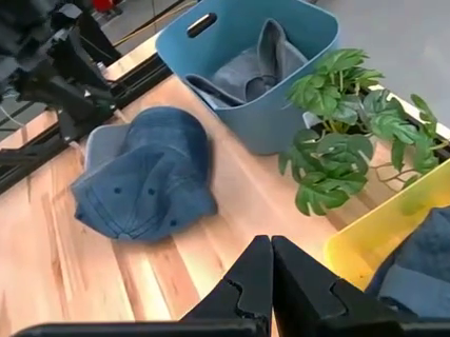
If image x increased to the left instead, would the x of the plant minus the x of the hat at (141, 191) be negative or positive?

negative

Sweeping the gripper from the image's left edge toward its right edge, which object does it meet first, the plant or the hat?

the hat

